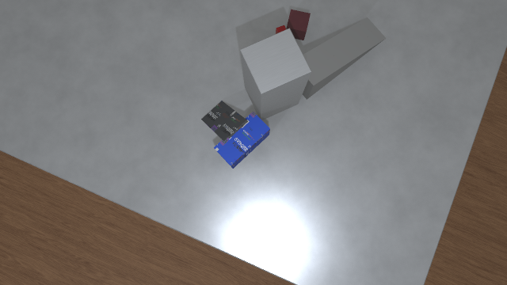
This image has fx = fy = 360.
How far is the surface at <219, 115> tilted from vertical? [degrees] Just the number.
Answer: 47
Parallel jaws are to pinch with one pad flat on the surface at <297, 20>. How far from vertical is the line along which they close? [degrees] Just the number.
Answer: 0
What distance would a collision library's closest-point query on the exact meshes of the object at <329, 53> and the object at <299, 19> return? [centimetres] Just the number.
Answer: 4
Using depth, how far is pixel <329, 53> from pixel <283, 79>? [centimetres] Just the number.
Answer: 17
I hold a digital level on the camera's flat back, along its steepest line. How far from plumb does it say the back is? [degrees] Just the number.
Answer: 81
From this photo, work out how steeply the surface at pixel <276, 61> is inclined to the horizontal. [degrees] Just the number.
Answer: 0
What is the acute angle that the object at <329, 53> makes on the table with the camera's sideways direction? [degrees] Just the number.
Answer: 38
